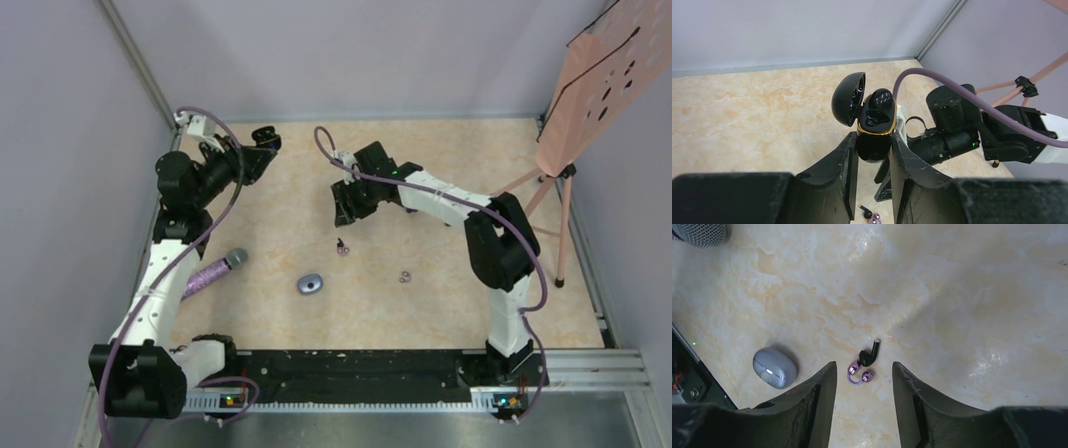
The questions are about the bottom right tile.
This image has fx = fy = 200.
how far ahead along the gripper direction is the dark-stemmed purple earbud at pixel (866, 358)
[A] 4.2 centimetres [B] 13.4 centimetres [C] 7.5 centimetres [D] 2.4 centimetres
[A]

